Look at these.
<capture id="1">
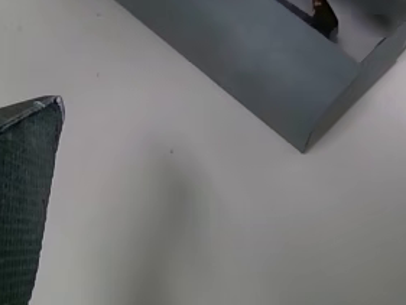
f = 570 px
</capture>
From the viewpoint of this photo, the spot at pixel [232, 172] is 0.173 m away.
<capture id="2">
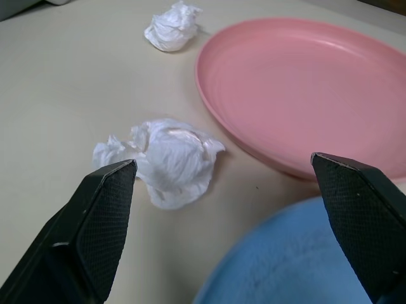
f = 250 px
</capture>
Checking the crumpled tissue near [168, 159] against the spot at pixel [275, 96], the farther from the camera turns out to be the spot at pixel [275, 96].
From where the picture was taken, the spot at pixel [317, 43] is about 0.272 m away.
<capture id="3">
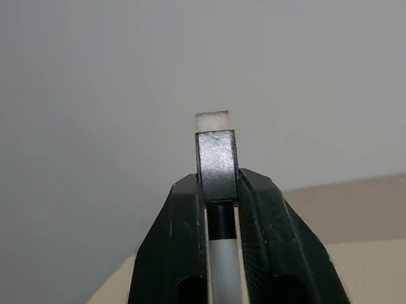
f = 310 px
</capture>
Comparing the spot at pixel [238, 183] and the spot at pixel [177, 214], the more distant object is the spot at pixel [238, 183].
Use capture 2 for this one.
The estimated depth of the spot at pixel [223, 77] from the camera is 0.225 m.
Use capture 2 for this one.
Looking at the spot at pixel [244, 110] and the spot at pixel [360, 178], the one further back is the spot at pixel [244, 110].
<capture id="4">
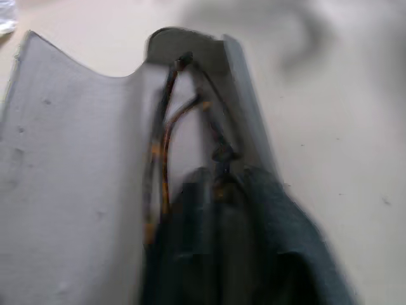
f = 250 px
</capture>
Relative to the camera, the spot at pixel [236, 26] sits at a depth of 0.195 m.
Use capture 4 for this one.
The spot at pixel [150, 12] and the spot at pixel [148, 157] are 0.147 m apart.
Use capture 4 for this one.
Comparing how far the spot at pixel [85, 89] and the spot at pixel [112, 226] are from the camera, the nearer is the spot at pixel [112, 226].
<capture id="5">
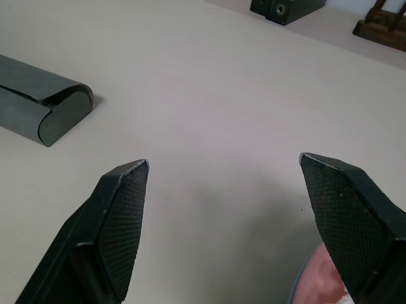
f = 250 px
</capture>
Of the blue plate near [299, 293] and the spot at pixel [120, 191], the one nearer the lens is the spot at pixel [120, 191].
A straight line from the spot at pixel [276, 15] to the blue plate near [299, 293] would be 0.459 m long.
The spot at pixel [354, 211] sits 0.067 m from the camera.
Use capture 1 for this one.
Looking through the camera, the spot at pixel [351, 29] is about 0.189 m away.
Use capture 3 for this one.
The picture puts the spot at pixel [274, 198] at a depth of 0.075 m.
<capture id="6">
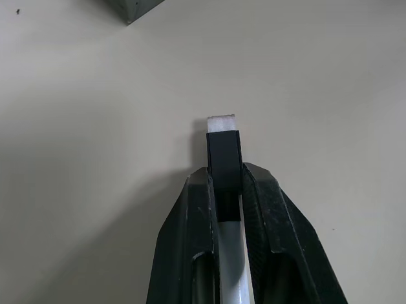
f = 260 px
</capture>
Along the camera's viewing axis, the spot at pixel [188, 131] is 0.109 m out.
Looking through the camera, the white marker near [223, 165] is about 0.097 m away.
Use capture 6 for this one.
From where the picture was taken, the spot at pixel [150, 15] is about 0.131 m away.
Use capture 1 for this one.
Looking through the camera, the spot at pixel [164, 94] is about 0.188 m away.
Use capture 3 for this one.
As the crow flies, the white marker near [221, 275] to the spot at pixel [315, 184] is 0.504 m.
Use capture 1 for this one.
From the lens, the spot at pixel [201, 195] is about 0.167 m away.
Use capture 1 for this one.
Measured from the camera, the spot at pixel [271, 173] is 0.174 m away.
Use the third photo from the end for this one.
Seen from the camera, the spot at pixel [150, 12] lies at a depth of 0.201 m.
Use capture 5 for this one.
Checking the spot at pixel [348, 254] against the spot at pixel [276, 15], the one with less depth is the spot at pixel [348, 254].
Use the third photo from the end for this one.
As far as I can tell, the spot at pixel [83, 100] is 0.135 m from the camera.
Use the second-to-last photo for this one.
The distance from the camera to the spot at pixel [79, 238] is 0.058 m.
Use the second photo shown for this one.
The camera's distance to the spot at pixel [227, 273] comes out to 0.100 m.
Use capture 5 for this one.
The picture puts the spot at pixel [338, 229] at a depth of 0.075 m.
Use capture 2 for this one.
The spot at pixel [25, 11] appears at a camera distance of 0.304 m.
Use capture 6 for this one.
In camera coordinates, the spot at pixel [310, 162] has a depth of 0.106 m.
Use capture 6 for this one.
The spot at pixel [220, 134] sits 0.101 m from the camera.
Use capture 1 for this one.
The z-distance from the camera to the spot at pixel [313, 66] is 0.166 m.
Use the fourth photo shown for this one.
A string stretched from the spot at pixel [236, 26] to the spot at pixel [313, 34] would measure 0.060 m.
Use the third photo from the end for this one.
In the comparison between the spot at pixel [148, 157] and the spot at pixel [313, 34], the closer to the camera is the spot at pixel [148, 157].
